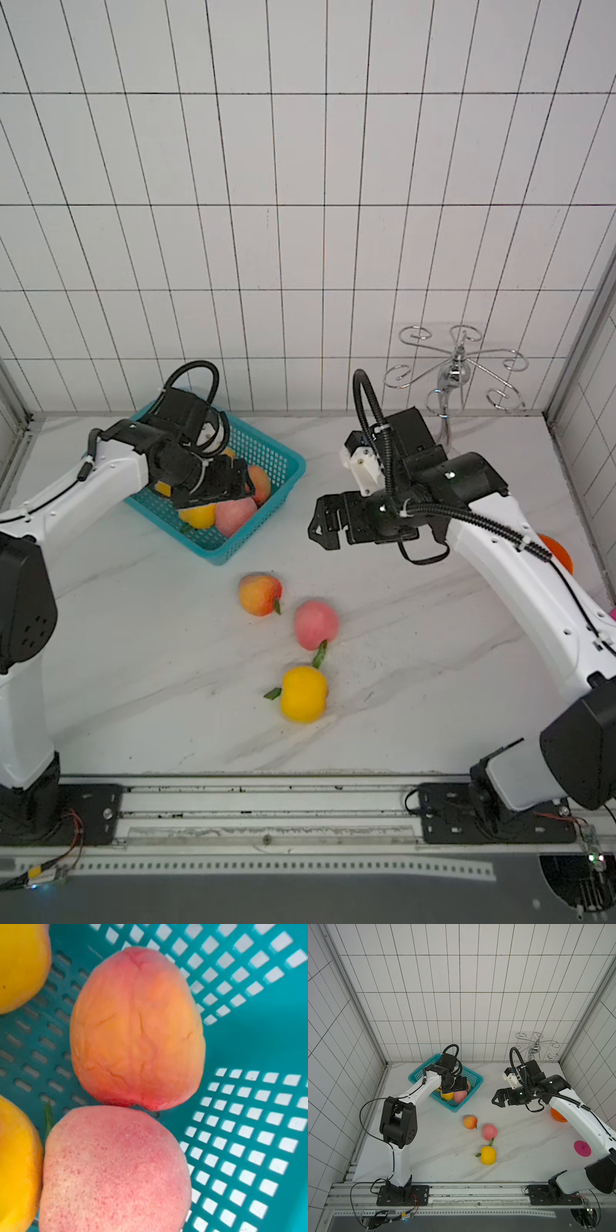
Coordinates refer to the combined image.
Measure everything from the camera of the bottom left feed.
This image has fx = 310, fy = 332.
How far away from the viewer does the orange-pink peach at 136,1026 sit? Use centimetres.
around 13.1 centimetres
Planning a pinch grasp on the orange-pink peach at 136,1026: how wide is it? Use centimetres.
around 6.2 centimetres
